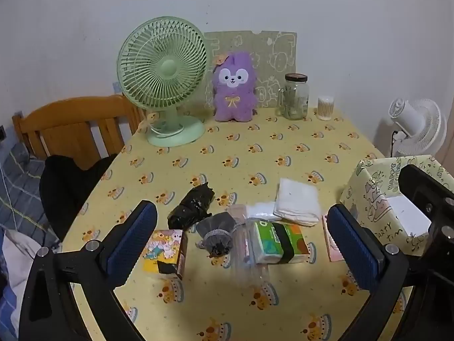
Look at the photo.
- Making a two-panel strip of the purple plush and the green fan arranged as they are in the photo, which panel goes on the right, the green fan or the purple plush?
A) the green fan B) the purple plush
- B
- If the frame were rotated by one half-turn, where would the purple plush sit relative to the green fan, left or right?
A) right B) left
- B
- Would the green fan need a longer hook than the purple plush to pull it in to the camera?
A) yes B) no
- B
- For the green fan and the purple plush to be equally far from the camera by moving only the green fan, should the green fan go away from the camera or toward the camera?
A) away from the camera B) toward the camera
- A
